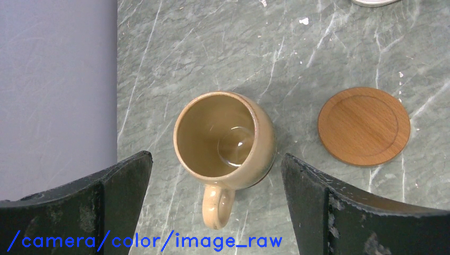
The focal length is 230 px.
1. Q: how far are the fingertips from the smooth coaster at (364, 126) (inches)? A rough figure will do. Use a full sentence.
From the fingertips, the distance to the smooth coaster at (364, 126) comes to 7 inches.
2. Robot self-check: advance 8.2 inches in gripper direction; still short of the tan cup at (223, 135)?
no
